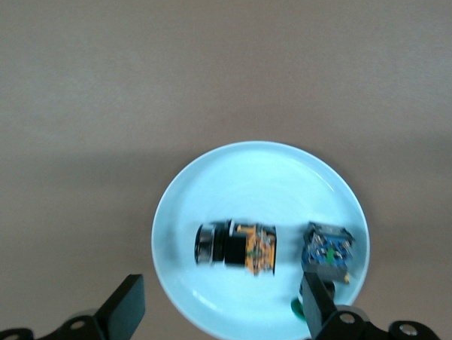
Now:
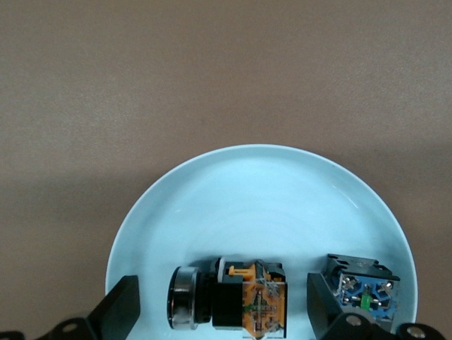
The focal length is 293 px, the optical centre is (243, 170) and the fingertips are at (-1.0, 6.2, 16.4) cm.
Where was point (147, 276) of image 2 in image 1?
[180, 231]
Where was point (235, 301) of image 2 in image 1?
[240, 248]
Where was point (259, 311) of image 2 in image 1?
[257, 256]
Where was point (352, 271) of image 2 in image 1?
[323, 233]
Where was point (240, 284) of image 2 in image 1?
[244, 237]
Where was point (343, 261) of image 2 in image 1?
[318, 226]
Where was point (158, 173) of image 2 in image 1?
[188, 158]
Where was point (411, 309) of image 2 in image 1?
[363, 261]
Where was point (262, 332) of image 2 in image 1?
[258, 270]
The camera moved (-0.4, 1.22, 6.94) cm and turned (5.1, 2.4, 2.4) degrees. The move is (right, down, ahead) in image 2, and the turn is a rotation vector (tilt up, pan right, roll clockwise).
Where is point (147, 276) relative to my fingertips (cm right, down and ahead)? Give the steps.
Match in image 1: (180, 231)
Lens distortion: small
Without the rotation = (180, 231) rotated by (-5.1, -2.4, -2.4) degrees = (169, 263)
Parallax in x = 169 - 147 = 22 px
Pixels from centre = 169 - 243 = -74 px
Depth = (focal length · move right - pixels from centre · move ahead) / parallax = (293 · (-0.4) - (-74) · 6.94) / 22 = (-117.2 - (-513.56)) / 22 = 396.36 / 22 = 18.0 cm
Right of the camera = (x - centre x) · depth / focal length = (147 - 243) · 18.0 / 293 = -5.9 cm
Down from the camera = (y - centre y) · depth / focal length = (276 - 170) · 18.0 / 293 = 6.5 cm
Offset = (right, down, depth) - fingertips = (-5.9, 6.5, 18.0) - (-1.0, 6.2, 16.4) = (-4.9, 0.3, 1.6) cm
Is that point where the fingertips would close? no
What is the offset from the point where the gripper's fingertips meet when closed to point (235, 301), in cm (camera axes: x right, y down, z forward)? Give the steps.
Match in image 1: (240, 248)
Lens distortion: small
Without the rotation = (240, 248) rotated by (-5.1, -2.4, -2.4) degrees = (231, 277)
Parallax in y = 277 - 301 = -24 px
Pixels from centre = 277 - 170 = 107 px
Depth = (focal length · move down - pixels from centre · move ahead) / parallax = (293 · 1.22 - 107 · 6.94) / (-24) = (357.46 - 742.58) / (-24) = -385.12 / (-24) = 16.0 cm
Right of the camera = (x - centre x) · depth / focal length = (235 - 243) · 16.0 / 293 = -0.4 cm
Down from the camera = (y - centre y) · depth / focal length = (301 - 170) · 16.0 / 293 = 7.2 cm
Offset = (right, down, depth) - fingertips = (-0.4, 7.2, 16.0) - (-1.0, 6.2, 16.4) = (0.6, 1.0, -0.4) cm
Is that point where the fingertips would close? yes
